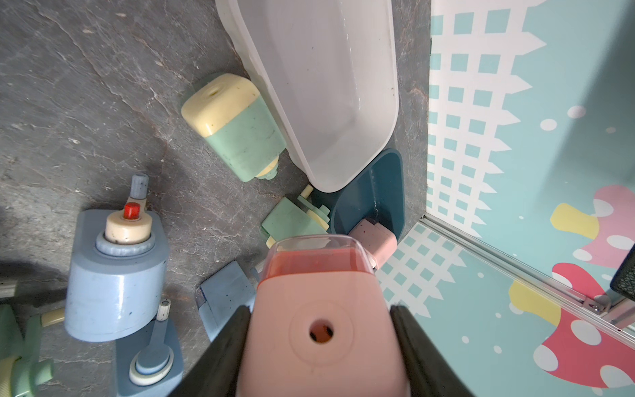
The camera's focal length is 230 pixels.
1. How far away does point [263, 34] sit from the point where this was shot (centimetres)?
Approx. 22.5 cm
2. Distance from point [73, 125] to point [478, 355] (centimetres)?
Approx. 78.4 cm
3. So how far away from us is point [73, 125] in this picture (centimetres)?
Approx. 17.2 cm
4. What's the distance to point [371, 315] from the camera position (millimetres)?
Approx. 79 mm
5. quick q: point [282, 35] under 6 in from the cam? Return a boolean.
False
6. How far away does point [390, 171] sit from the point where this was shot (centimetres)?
Approx. 40.2 cm
